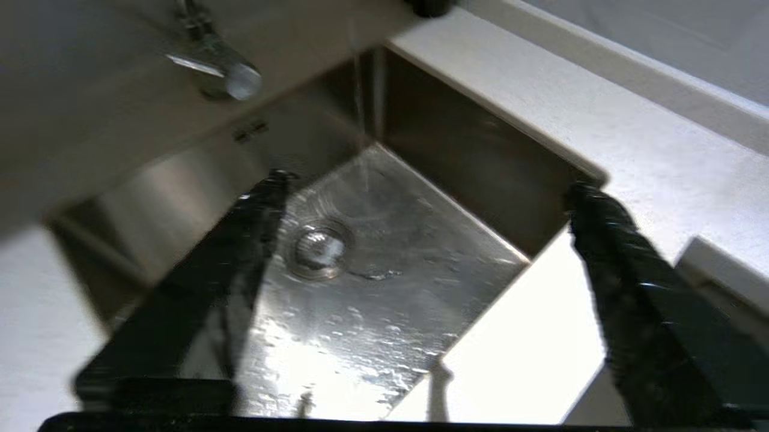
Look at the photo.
* **width of the drain at (321,242):** 9.3 centimeters
* **the drain at (321,242) camera distance:** 64.0 centimeters
